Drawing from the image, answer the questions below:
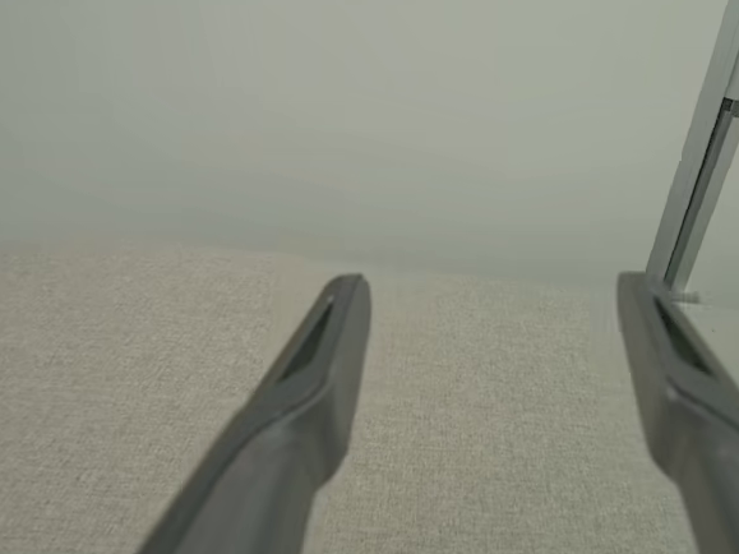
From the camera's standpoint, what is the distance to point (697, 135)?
670 mm

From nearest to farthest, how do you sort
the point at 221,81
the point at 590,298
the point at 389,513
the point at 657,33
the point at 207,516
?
1. the point at 207,516
2. the point at 389,513
3. the point at 590,298
4. the point at 657,33
5. the point at 221,81

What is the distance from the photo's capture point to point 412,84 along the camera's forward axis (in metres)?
0.687

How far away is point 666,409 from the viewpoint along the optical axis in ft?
0.242

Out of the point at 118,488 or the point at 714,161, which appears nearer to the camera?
the point at 118,488

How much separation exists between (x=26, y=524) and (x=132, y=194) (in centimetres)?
56.6

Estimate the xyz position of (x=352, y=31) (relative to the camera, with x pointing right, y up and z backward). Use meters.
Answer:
(-0.017, 0.260, -0.669)

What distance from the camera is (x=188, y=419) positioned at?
325 mm

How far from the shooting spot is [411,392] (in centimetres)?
34.6

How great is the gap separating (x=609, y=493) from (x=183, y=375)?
22.5 centimetres

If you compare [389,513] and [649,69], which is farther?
[649,69]

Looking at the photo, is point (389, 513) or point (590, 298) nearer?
point (389, 513)

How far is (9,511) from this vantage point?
27.9cm

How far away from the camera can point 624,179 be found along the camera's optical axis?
0.702 m

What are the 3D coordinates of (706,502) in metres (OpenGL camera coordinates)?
(0.037, -0.026, -0.065)

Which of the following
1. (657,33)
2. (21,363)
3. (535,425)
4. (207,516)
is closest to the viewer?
(207,516)

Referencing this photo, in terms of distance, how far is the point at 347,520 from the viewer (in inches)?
10.69

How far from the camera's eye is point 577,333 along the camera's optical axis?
40.8cm

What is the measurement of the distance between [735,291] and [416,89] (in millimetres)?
497

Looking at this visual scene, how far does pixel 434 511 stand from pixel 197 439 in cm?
11.4

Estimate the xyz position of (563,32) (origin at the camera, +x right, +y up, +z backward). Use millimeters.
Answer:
(206, 264, -637)

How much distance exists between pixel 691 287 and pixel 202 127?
632 millimetres

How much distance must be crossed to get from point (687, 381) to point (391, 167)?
0.675 metres
